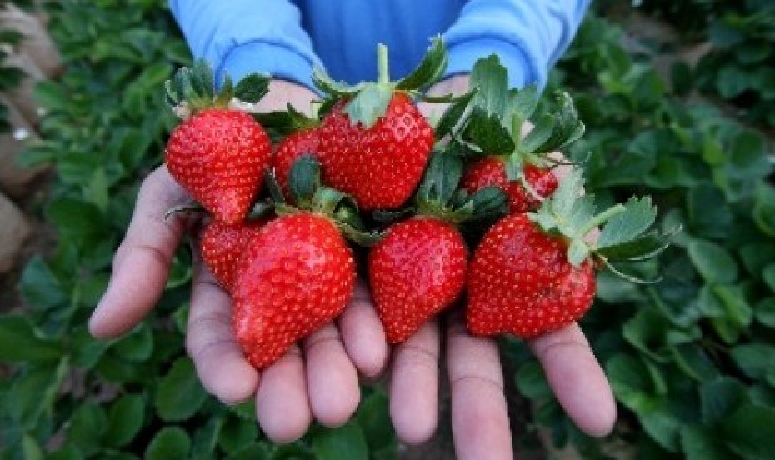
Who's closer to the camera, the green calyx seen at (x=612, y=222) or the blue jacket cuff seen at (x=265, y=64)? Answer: green calyx
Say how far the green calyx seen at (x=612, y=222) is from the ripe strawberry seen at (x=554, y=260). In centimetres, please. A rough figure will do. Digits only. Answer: 2
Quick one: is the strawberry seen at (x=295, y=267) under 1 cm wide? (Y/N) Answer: N
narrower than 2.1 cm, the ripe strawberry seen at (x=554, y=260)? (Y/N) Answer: N
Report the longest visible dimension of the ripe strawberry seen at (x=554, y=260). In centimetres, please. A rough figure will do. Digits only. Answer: 6
